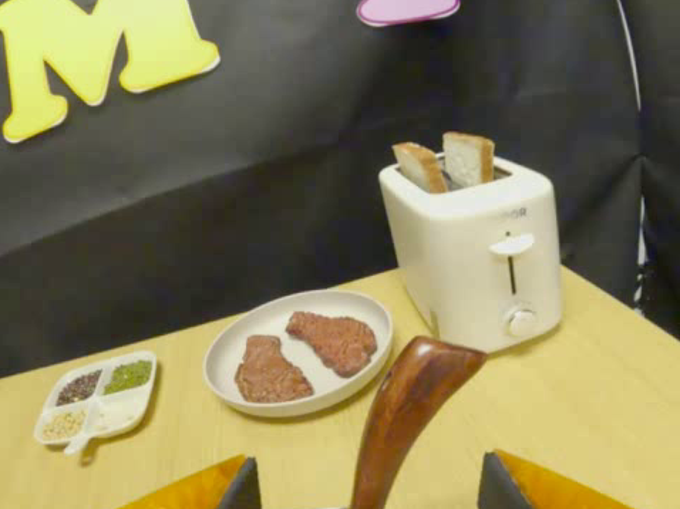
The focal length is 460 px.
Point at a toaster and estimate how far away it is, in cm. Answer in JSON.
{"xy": [478, 250], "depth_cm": 34.5}
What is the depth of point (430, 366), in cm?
15.1
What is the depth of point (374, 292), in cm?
57.5
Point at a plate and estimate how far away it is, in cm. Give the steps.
Pixel: (362, 313)
Opposite edges: (210, 387), (392, 321)
Span in pixels = sqrt((392 - 210)**2 + (387 - 321)**2) = 194 px
Physical span ~ 20.0 cm
Depth = focal length * physical span / span in pixels = 460 * 20.0 / 194 = 47.4 cm
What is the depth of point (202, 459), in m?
0.355
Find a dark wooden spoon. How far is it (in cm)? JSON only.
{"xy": [383, 448], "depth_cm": 15.3}
